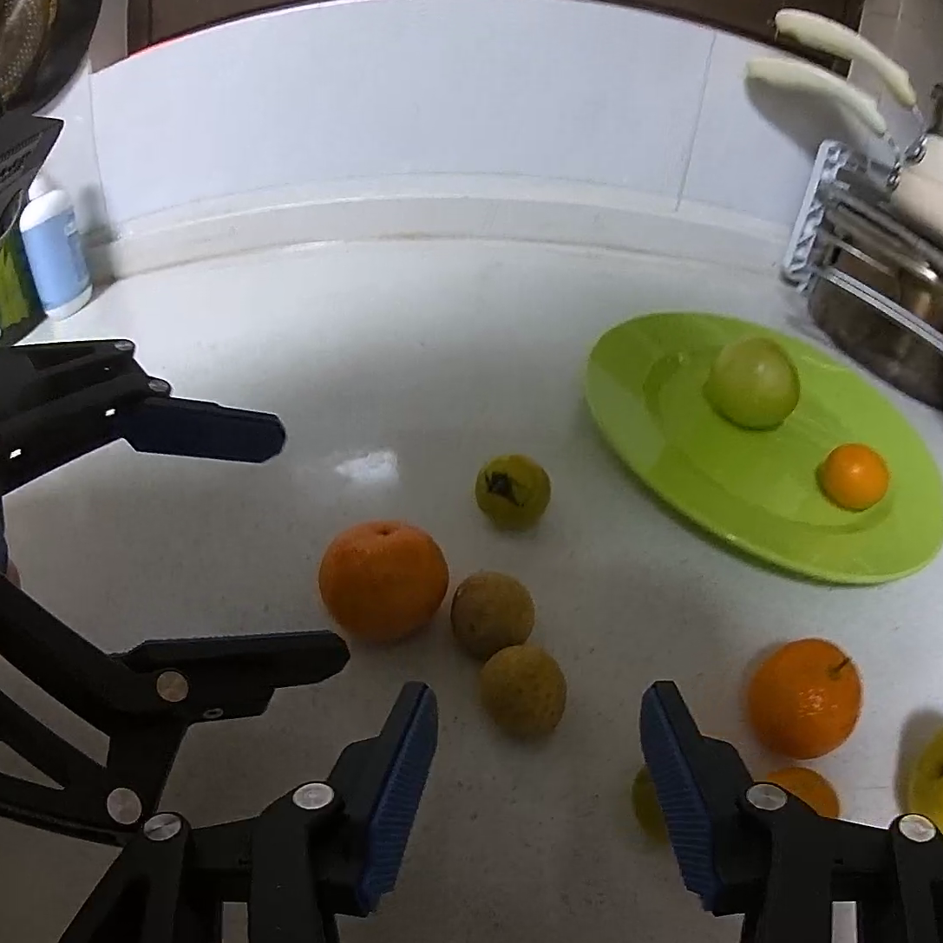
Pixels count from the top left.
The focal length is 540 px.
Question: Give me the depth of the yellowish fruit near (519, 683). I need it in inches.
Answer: About 5.9in.

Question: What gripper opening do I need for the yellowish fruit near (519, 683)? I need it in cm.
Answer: About 2.5cm.

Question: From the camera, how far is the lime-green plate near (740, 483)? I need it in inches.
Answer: About 9.6in.

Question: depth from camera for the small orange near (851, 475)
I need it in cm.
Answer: About 22.7cm.

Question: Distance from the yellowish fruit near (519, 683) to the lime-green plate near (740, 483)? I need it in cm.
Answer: About 15.4cm.

